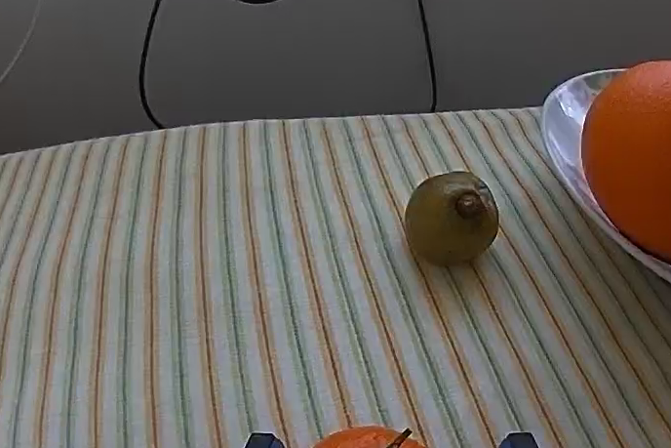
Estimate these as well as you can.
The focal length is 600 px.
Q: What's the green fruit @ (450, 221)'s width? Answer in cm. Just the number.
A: 3.2
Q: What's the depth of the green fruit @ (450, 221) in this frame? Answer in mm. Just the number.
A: 195
